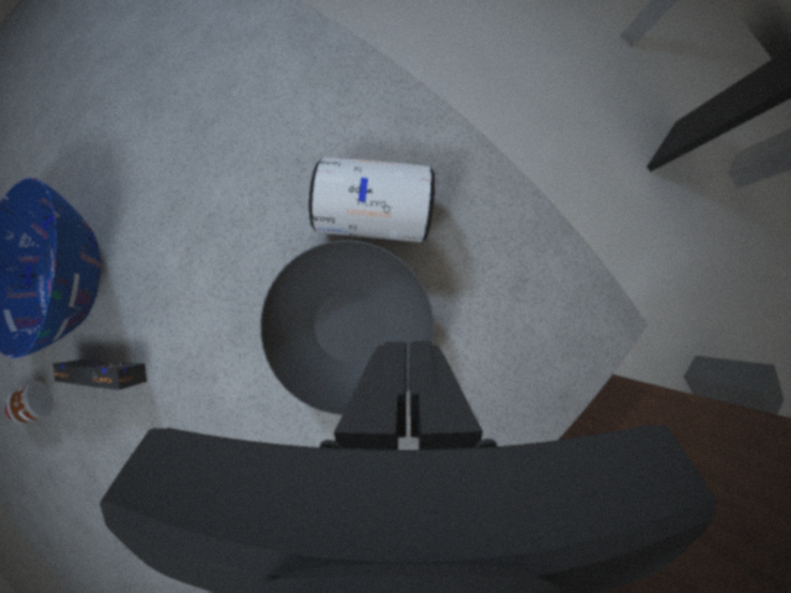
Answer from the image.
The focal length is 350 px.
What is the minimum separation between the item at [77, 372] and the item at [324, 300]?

Roughly 18.2 centimeters

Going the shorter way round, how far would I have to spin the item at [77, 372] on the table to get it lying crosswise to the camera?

Roughly 3°

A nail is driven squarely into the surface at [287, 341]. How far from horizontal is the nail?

Roughly 45°

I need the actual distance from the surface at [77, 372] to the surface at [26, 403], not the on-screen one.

Roughly 15.9 centimeters

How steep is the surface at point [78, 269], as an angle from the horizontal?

Roughly 74°

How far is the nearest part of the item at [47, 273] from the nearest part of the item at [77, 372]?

Roughly 2.2 centimeters

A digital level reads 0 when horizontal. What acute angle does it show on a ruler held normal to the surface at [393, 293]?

Roughly 50°

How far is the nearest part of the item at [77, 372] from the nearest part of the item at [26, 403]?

Roughly 9.5 centimeters

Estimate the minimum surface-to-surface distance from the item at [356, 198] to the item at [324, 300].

Roughly 1.0 centimeters

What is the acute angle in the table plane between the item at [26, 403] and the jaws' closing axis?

Roughly 19°

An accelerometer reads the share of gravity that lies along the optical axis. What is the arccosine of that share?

Roughly 3°

